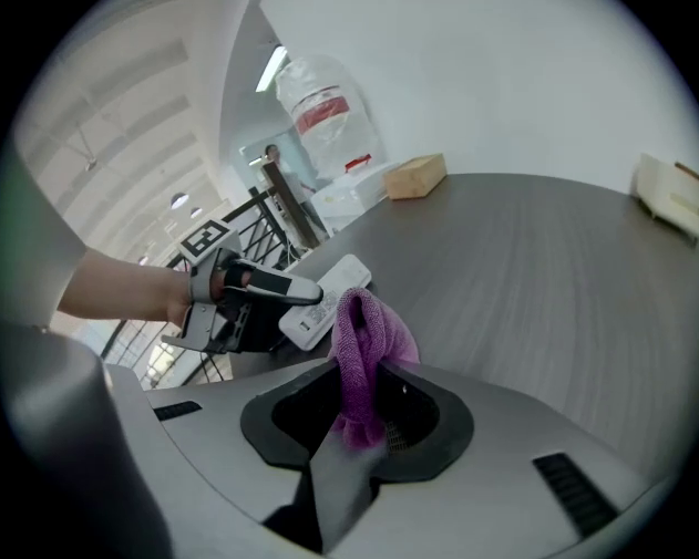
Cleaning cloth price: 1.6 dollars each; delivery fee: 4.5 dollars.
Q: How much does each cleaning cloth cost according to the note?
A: 1.6 dollars
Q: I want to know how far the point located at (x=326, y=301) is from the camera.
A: 18.5 centimeters
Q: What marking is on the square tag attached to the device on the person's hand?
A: It has a black and white blocky square pattern, like a fiducial marker.
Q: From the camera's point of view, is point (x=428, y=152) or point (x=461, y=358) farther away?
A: Point (x=428, y=152)
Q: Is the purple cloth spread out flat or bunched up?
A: It is bunched up between the gripper's jaws.
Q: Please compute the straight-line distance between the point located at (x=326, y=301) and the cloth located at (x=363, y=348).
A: 9.5 centimeters
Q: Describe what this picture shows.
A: A fisheye view from a gripper holding a purple cloth over a dark table, with a person's arm wearing a gripper device holding a white object on the left and some boxes at the far edge.
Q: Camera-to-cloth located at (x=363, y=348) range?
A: 9.8 centimeters
